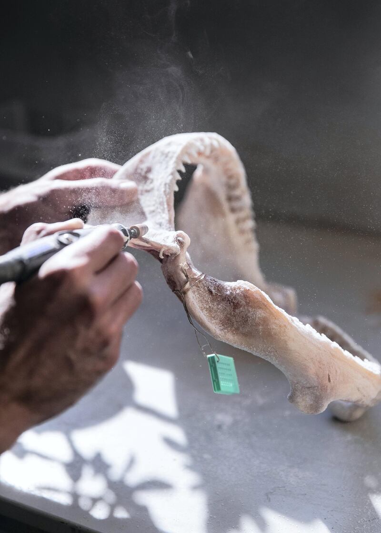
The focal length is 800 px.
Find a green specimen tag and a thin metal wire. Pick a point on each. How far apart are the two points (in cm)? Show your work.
Green specimen tag: at (223, 374), depth ≈ 72.3 cm
Thin metal wire: at (189, 316), depth ≈ 74.7 cm
Difference across the image ≈ 5.9 cm
Depth difference = 74.7 - 72.3 = 2.4 cm
Straight-line distance = √(difference across the image² + depth difference²) = √(5.9² + 2.4²) = 6.4 cm
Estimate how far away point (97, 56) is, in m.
0.790
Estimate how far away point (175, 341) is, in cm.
102.7
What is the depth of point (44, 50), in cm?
81.5
